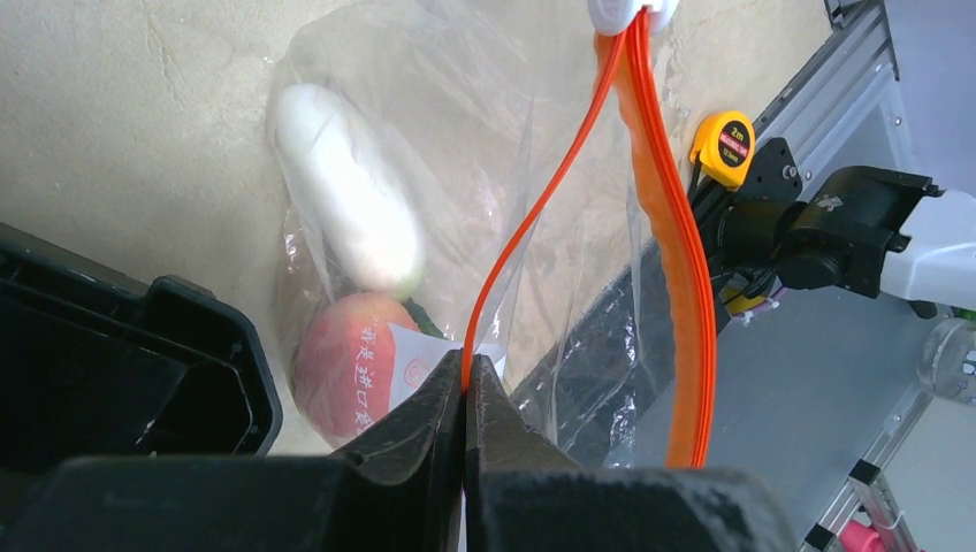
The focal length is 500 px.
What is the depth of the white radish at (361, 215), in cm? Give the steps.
True size ≈ 13.4 cm
Edge pixels: (285, 88), (409, 294)
Apparent size = √((409 - 285)² + (294 - 88)²) = 240 px
Distance = focal length × true size / apparent size = 500 × 13.4 / 240 = 27.9 cm
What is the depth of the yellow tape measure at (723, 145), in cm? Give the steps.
True size ≈ 6.0 cm
Edge pixels: (713, 178), (735, 112)
Apparent size = √((735 - 713)² + (178 - 112)²) = 70 px
Distance = focal length × true size / apparent size = 500 × 6.0 / 70 = 42.9 cm
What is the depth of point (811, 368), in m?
0.584
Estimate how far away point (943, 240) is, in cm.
31.1
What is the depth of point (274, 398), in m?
0.210
